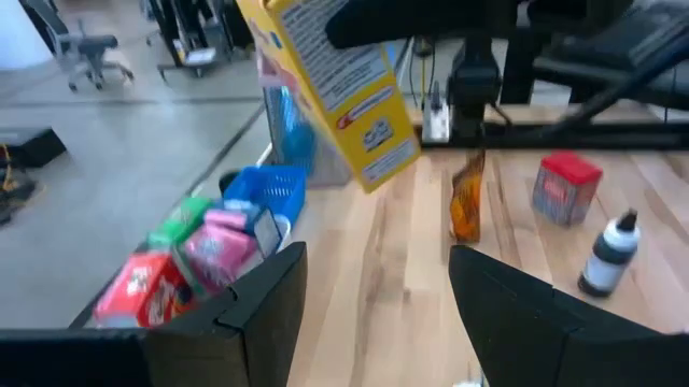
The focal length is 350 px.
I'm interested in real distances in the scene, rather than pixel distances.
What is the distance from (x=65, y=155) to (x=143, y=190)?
3.558 ft

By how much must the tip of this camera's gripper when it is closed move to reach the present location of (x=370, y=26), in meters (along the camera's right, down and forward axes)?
(0.000, -0.093, 0.042)

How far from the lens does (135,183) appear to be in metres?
2.301

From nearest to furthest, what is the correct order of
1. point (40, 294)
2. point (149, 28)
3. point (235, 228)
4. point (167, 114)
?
point (235, 228) → point (40, 294) → point (167, 114) → point (149, 28)

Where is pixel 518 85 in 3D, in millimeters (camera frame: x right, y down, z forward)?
(431, -281, 874)

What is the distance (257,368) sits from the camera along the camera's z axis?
6.7 centimetres

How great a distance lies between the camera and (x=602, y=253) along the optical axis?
0.357 metres

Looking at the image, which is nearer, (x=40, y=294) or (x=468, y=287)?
(x=468, y=287)

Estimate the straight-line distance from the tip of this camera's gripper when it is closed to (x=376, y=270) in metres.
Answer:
0.360

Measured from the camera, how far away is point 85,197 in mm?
2231

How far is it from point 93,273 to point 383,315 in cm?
185.3

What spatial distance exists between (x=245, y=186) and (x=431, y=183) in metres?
0.310

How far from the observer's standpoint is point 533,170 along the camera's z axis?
58.3 cm

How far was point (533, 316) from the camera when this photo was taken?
66 millimetres

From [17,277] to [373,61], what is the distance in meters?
2.341

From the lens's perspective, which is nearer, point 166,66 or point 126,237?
point 126,237

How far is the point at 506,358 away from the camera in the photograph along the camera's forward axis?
0.249ft

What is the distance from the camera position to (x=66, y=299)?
159.7 centimetres

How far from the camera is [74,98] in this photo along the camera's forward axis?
3.671 metres

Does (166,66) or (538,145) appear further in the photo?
(166,66)

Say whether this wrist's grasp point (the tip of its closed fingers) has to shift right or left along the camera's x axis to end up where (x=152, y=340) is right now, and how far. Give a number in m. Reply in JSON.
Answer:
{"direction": "left", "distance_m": 0.031}

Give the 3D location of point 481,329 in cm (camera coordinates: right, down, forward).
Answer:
(3.3, 3.3, 8.6)

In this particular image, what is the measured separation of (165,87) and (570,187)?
13.345 ft

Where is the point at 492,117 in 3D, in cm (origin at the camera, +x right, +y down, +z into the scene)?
(29.2, -16.0, 70.2)

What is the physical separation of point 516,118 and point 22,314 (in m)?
2.115

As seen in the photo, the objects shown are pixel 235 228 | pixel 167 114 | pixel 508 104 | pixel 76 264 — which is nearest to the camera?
pixel 235 228

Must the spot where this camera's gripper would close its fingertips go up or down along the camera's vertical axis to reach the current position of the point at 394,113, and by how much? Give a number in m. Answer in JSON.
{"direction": "up", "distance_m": 0.064}
